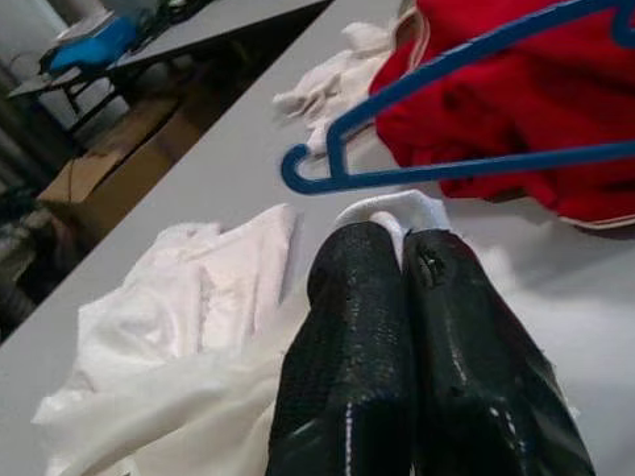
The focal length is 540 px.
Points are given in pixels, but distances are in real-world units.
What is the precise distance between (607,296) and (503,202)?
100mm

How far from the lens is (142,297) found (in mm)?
451

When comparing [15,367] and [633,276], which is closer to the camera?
[633,276]

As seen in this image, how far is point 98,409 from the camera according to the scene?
1.066 feet

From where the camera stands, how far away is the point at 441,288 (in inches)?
2.83

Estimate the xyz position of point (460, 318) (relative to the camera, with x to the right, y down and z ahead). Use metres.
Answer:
(0.018, 0.010, 0.066)

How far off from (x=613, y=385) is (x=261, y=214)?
306 millimetres

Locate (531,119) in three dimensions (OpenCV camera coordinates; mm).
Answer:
(118, -65, 288)

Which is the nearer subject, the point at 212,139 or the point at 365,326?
the point at 365,326

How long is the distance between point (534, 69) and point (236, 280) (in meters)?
0.257

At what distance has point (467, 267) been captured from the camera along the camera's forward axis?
7.6 centimetres

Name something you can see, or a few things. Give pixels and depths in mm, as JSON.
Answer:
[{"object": "white cloth", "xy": [380, 210], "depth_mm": 105}]

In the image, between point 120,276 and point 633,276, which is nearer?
point 633,276

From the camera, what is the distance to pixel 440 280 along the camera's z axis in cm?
7.3

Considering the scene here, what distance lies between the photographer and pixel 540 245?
307mm

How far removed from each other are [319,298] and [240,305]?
0.324 m

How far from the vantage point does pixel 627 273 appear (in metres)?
0.268

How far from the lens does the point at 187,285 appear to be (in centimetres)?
43.5
